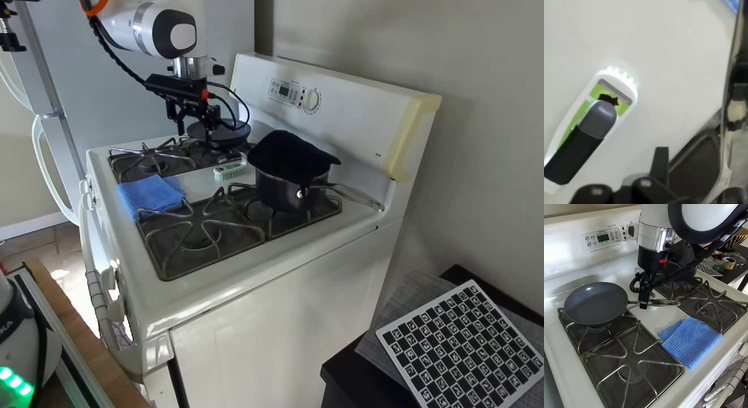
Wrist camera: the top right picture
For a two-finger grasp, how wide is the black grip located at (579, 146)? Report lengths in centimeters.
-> 2.0 centimeters.
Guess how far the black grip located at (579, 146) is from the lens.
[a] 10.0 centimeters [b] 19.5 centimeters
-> b
